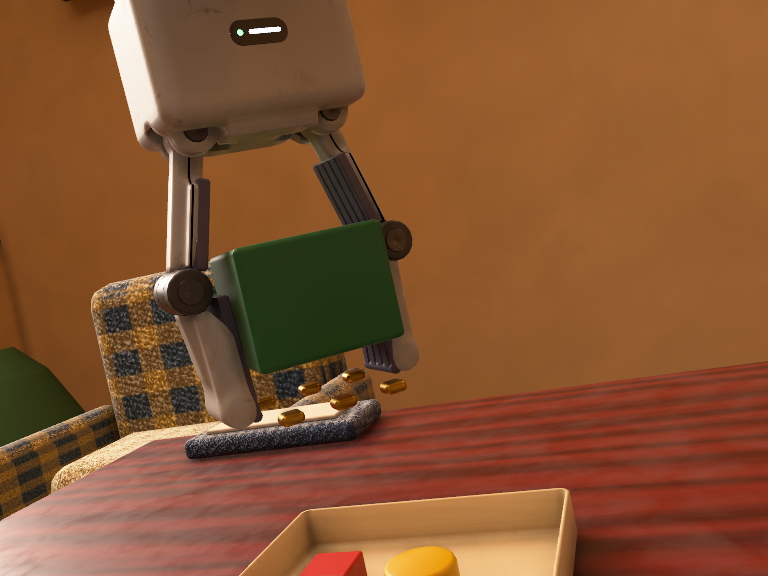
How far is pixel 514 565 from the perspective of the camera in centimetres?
49.6

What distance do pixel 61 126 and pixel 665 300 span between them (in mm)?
2864

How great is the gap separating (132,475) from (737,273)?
2382 millimetres

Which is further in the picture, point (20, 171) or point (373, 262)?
point (20, 171)

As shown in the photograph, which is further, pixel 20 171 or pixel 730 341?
pixel 20 171

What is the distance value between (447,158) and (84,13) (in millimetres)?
1880

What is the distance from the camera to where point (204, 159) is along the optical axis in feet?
10.73

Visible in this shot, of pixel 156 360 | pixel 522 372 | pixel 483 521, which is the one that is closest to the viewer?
pixel 483 521

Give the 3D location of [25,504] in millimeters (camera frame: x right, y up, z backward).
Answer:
(-829, -501, -1662)

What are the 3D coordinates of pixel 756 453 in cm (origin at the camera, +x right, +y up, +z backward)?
(31.8, -14.1, -61.3)

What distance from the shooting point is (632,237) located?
9.059ft

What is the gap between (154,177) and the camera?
336.1 cm

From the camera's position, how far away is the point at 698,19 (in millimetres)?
2607

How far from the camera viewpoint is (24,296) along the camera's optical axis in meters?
3.67

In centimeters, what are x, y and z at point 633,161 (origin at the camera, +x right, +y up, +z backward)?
(94.8, 48.0, -272.8)

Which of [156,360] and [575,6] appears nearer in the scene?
[156,360]

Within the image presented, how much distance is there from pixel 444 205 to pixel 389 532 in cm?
246.0

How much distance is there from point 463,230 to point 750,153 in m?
1.09

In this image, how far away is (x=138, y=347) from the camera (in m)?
1.91

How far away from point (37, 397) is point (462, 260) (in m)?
1.80

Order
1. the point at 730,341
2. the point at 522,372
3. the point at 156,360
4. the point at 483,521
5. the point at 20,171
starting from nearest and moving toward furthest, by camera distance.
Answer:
the point at 483,521 → the point at 156,360 → the point at 730,341 → the point at 522,372 → the point at 20,171

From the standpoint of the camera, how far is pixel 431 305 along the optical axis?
9.947 ft

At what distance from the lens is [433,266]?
300.9 cm
